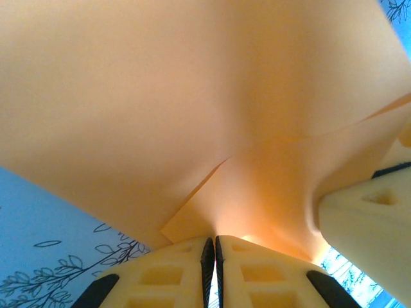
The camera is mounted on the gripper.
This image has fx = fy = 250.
<question>distance left right from fingers to the paper at <192, 96>?</question>
<answer>Left 0.6 cm</answer>
<question>For pointing straight at the paper at <192, 96>, is the needed shift up or down in the camera frame?</question>
<answer>Up</answer>
<question>What depth would a depth sensor at the camera report for the paper at <192, 96>?</question>
<answer>About 7.4 cm</answer>
